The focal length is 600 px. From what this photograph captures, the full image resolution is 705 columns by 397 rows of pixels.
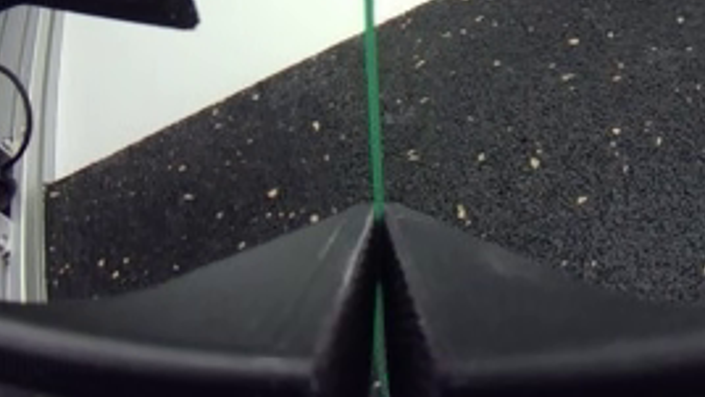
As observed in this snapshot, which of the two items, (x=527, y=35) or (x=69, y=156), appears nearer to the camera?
(x=527, y=35)

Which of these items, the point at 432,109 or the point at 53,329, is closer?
the point at 53,329

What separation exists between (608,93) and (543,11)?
81mm

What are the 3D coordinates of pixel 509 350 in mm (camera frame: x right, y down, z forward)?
(12, 12, 44)

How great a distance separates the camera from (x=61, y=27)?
1.892ft

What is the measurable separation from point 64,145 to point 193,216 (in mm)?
183

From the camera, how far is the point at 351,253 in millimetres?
78

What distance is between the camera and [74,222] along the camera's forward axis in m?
0.421

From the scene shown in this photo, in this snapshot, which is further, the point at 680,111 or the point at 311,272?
the point at 680,111

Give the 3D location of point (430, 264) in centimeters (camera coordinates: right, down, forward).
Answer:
(0.9, 0.8, 7.3)

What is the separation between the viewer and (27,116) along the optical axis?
0.368m

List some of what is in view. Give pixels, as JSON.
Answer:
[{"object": "green cable tie", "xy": [369, 11]}]

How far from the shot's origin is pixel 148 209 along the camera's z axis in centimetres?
40.5

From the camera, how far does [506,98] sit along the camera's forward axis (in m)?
0.355

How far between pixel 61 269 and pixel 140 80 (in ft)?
0.593

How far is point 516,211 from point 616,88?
100 millimetres

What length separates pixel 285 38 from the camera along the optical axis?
45.5 centimetres

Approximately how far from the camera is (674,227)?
28.5cm
